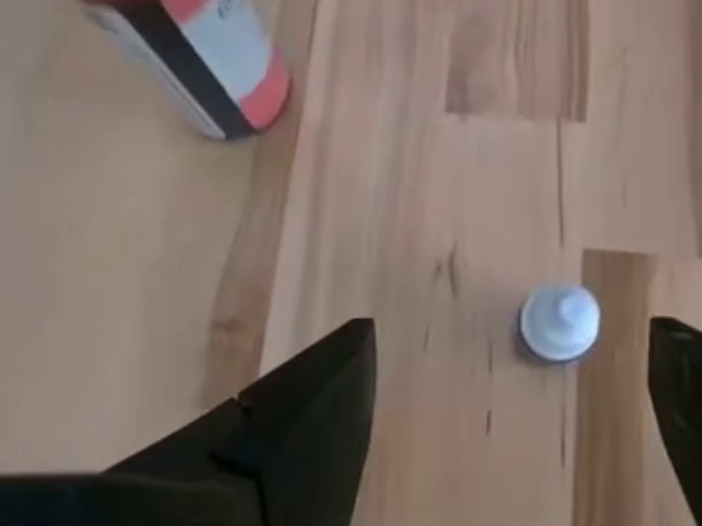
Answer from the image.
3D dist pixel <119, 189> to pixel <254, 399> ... 13.8 centimeters
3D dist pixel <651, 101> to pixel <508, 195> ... 5.4 centimeters
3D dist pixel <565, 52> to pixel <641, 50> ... 2.4 centimeters
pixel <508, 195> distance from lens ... 17.7 centimeters
